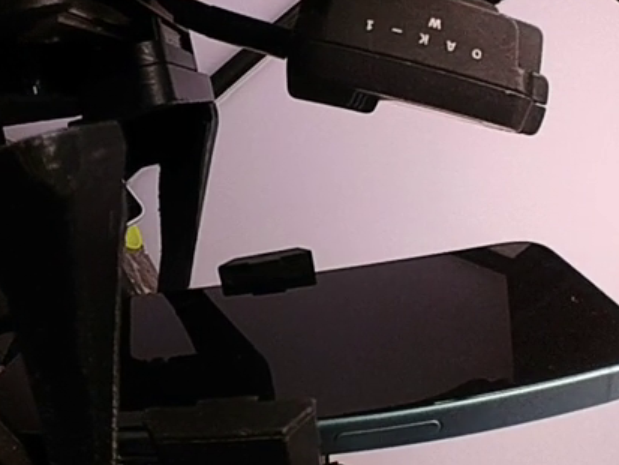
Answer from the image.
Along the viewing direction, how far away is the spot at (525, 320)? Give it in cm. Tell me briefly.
Somewhere near 9.7 cm.
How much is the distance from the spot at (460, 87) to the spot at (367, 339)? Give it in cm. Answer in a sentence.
The distance is about 5.2 cm.
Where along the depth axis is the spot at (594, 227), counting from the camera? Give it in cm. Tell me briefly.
Approximately 68.7 cm.
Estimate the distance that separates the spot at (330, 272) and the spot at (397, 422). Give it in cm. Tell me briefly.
Looks like 6.7 cm.
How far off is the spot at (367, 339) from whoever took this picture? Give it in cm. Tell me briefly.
Roughly 10.2 cm.
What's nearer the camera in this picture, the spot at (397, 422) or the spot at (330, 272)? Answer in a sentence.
The closer one is the spot at (397, 422).
